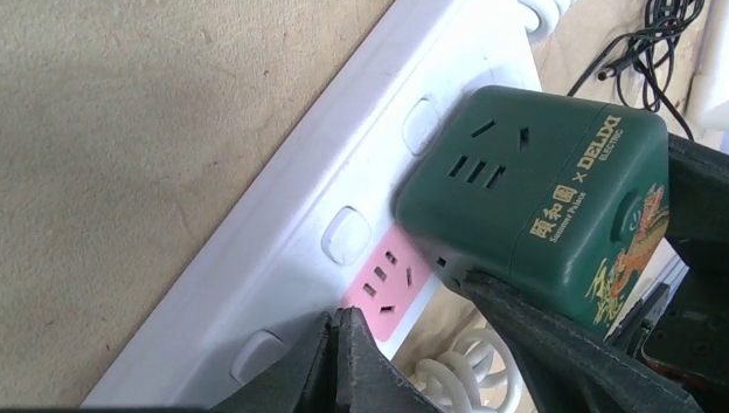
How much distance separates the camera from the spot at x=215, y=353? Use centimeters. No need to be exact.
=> approx. 12 centimeters
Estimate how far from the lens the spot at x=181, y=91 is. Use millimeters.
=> approx. 131 millimeters
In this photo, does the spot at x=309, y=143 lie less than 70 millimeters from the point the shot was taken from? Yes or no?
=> no
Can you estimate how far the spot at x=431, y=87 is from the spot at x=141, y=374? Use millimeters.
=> approx. 114 millimeters
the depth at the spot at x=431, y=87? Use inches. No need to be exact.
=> approx. 6 inches
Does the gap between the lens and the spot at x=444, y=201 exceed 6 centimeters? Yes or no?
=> yes
